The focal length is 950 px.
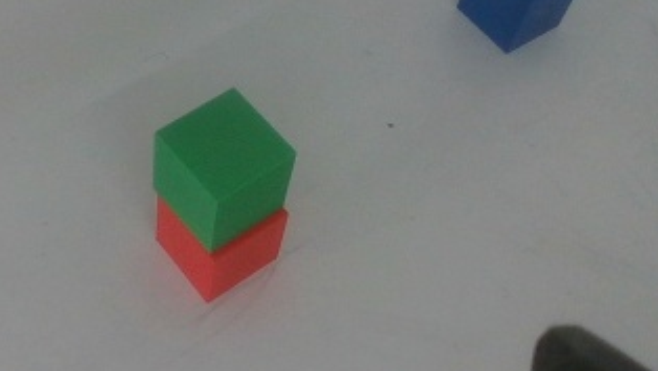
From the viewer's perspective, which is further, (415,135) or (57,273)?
(415,135)

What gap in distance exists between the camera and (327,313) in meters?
0.533

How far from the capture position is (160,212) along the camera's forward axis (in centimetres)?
51.1

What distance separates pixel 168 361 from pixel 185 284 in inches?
1.88

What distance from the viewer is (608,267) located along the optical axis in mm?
573

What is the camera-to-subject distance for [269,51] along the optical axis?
2.087 ft

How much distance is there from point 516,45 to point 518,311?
0.655 ft

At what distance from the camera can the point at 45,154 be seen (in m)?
0.568

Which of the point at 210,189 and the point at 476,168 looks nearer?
the point at 210,189

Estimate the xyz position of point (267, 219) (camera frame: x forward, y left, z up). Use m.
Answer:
(0.496, 0.032, -0.018)

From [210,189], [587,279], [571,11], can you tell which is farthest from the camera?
[571,11]

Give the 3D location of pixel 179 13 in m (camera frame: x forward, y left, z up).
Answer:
(0.646, 0.103, 0.119)

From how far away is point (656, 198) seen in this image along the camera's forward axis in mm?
606

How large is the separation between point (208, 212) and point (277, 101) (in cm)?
17.4

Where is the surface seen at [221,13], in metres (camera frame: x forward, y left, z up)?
(0.650, 0.074, 0.119)

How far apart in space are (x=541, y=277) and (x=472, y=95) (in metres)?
0.136

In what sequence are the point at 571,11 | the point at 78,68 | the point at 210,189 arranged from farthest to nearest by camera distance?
the point at 571,11 → the point at 78,68 → the point at 210,189

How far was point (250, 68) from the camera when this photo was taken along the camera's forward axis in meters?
0.626

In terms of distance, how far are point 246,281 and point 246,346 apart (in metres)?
0.040

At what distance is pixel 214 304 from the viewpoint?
0.526m

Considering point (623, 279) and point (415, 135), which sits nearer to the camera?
point (623, 279)

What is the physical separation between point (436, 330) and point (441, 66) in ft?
0.640

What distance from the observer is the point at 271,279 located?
540mm
